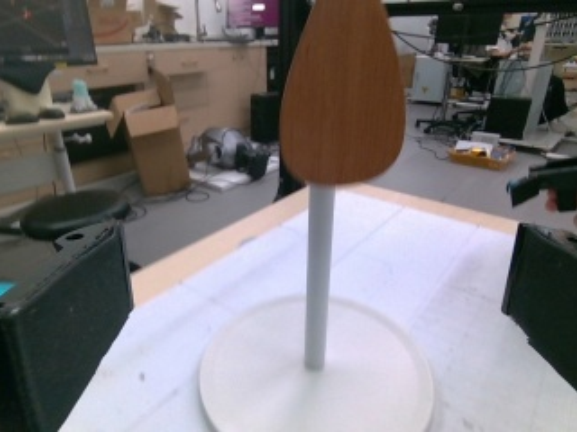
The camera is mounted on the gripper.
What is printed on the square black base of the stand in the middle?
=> The base is round and white, with no visible print.
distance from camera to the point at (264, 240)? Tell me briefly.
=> Approximately 59 cm.
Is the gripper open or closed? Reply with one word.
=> Open
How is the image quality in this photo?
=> The picture is somewhat soft and grainy, with the room evenly lit.
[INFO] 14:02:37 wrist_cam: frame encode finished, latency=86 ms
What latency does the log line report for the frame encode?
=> The log line reports a latency of 86 ms.
